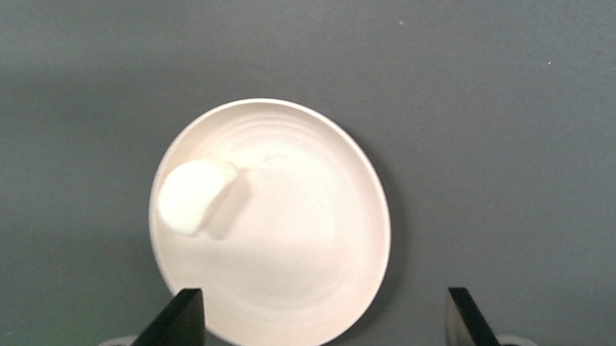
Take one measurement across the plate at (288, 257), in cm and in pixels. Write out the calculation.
Actual size ≈ 19.6 cm
Edges: (182, 131), (358, 316)
Size in pixels = √((358 − 182)² + (316 − 131)²) = 255 px
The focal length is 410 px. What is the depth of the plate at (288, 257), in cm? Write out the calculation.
Depth = focal length × actual size / size in pixels = 410 × 19.6 / 255 = 31.5 cm
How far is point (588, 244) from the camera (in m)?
0.288
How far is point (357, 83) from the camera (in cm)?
31.6
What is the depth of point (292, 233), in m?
0.333
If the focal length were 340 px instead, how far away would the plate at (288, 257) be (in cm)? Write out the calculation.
Depth = focal length × actual size / size in pixels = 340 × 19.6 / 255 = 26.1 cm
